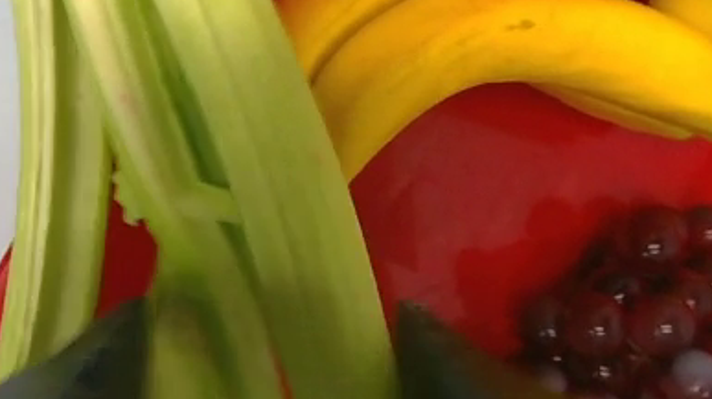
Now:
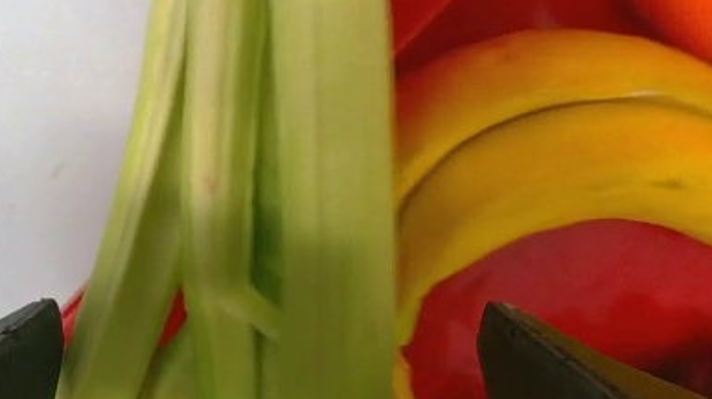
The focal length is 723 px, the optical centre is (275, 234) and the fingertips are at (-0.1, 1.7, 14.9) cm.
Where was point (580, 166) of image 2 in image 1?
[440, 29]
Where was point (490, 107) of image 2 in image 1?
[345, 3]
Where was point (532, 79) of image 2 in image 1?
out of view
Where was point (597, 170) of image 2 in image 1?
[455, 28]
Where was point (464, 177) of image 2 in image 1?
[344, 69]
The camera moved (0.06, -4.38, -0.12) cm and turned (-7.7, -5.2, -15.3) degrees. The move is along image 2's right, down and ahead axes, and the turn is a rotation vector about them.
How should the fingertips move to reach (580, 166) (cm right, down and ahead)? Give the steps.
Same point in image 1: (440, 29)
Lens distortion: small
Corrected for the turn = (440, 29) rotated by (7.7, 5.2, 15.3) degrees = (585, -22)
Shift in y = -22 - 166 = -188 px
Pixels from centre = -22 - 234 = -256 px
Depth = (focal length × move down - pixels from centre × move ahead) / shift = (723 × (-4.38) - (-256) × (-0.12)) / (-188) = (-3166.74 - 30.72) / (-188) = -3197.46 / (-188) = 17.0 cm
Right of the camera = (x - centre x) × depth / focal length = (580 - 275) × 17.0 / 723 = 7.2 cm
Down from the camera = (y - centre y) × depth / focal length = (166 - 234) × 17.0 / 723 = -1.6 cm
Offset = (right, down, depth) - fingertips = (7.2, -1.6, 17.0) - (-0.1, 1.7, 14.9) = (7.3, -3.3, 2.1) cm
Would the fingertips close on that exact spot? no
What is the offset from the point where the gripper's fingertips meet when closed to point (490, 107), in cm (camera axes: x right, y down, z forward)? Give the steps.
Same point in image 1: (345, 3)
Lens distortion: small
Corrected for the turn = (345, 3) rotated by (7.7, 5.2, 15.3) degrees = (493, -75)
Shift in y = -75 - 107 = -182 px
Pixels from centre = -75 - 234 = -309 px
Depth = (focal length × move down - pixels from centre × move ahead) / shift = (723 × (-4.38) - (-309) × (-0.12)) / (-182) = (-3166.74 - 37.08) / (-182) = -3203.82 / (-182) = 17.6 cm
Right of the camera = (x - centre x) × depth / focal length = (490 - 275) × 17.6 / 723 = 5.2 cm
Down from the camera = (y - centre y) × depth / focal length = (107 - 234) × 17.6 / 723 = -3.1 cm
Offset = (right, down, depth) - fingertips = (5.2, -3.1, 17.6) - (-0.1, 1.7, 14.9) = (5.3, -4.8, 2.7) cm
Would the fingertips close on that exact spot? no
